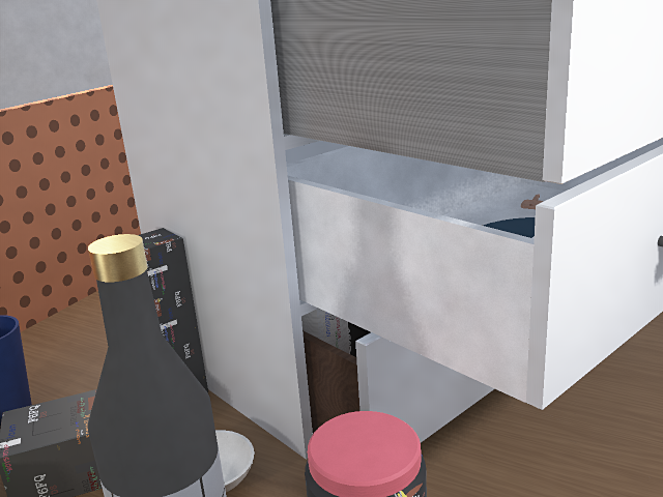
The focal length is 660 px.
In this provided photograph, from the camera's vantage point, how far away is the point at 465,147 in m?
0.41

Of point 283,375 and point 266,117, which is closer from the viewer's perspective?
point 266,117

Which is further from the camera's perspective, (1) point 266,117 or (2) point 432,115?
(1) point 266,117

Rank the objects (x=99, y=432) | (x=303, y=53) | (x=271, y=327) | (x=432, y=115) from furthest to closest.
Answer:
(x=271, y=327), (x=303, y=53), (x=432, y=115), (x=99, y=432)

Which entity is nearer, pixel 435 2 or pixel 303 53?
pixel 435 2

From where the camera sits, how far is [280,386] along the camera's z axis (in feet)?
2.11

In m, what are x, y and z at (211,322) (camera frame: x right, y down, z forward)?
(-0.128, 0.079, 0.711)

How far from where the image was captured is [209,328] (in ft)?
2.36

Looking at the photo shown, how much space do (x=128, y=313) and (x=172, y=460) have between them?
0.305 ft

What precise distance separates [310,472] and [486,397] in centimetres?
33.4

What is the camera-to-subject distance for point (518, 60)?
14.45 inches

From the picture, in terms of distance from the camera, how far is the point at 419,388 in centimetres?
61.5

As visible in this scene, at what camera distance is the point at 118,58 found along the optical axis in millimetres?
685

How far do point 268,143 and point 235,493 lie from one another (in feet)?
1.05

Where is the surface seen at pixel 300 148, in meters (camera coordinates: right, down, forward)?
(-0.042, -0.137, 0.911)

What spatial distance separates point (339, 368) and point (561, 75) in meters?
0.33

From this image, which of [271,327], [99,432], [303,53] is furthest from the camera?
[271,327]

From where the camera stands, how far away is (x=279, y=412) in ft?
2.16

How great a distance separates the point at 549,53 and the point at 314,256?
0.902ft

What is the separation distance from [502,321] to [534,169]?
4.19 inches

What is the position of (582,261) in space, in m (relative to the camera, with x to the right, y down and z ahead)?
(0.157, 0.008, 0.416)

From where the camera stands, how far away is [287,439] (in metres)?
0.66

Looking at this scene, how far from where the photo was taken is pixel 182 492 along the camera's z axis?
406mm
